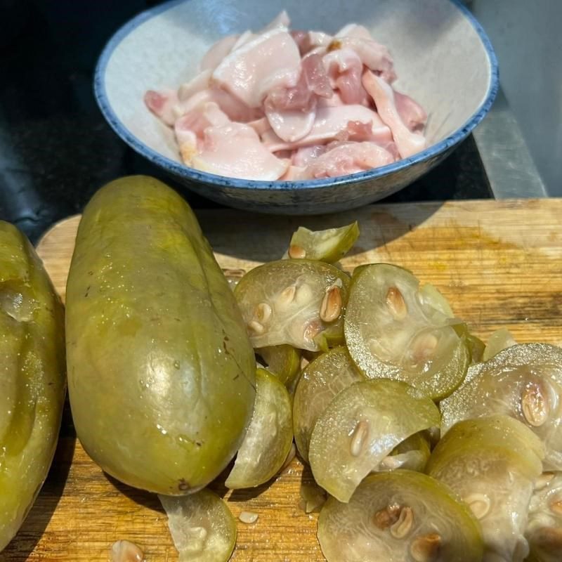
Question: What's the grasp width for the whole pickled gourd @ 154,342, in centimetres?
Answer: Best guess: 6.6 centimetres.

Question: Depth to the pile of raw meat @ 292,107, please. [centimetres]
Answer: 43.8 centimetres.

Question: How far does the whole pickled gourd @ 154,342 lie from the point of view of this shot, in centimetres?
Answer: Somewhere near 32.4 centimetres.

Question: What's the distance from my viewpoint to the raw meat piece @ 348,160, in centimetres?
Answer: Looks like 42.4 centimetres.

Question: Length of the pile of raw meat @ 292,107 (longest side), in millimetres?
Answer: Somewhere around 136 millimetres.

